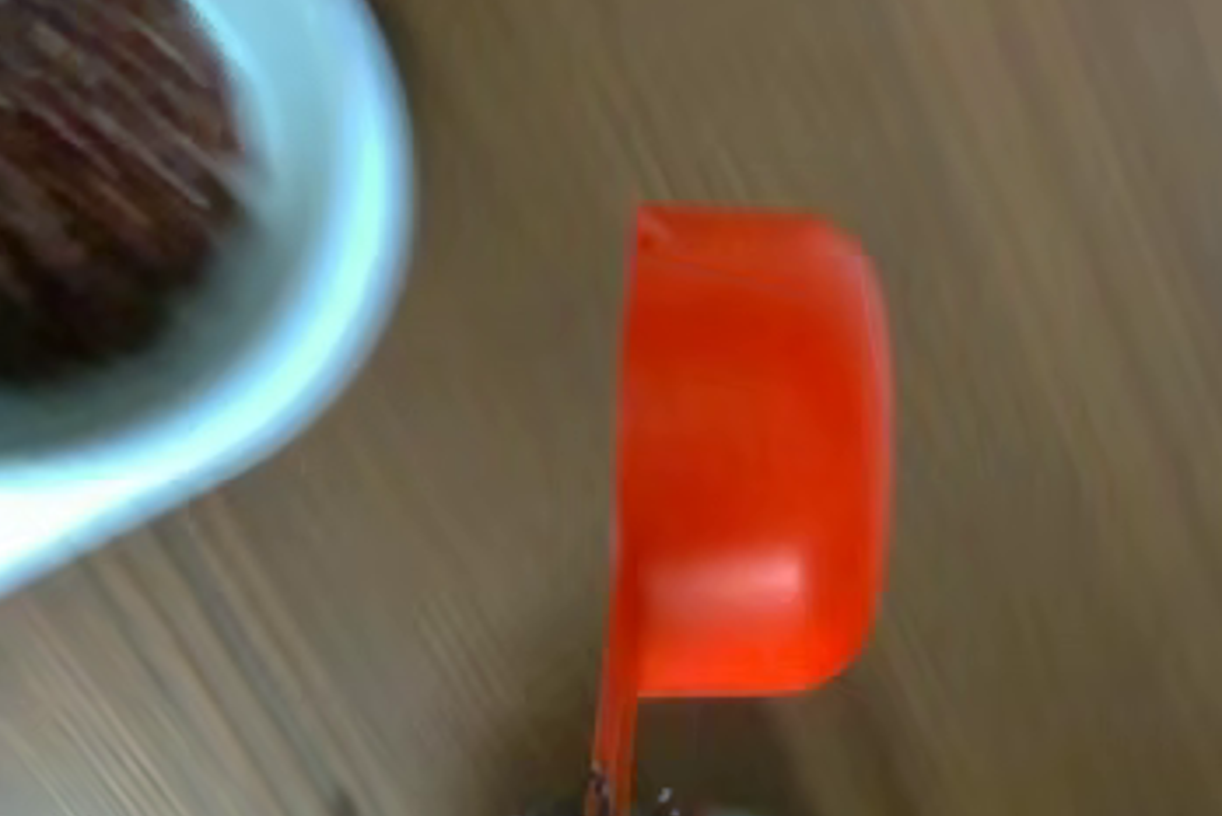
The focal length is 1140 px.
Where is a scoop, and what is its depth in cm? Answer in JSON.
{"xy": [758, 397], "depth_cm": 9.9}
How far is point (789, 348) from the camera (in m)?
0.101
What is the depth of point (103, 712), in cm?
28.1
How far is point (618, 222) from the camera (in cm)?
31.7
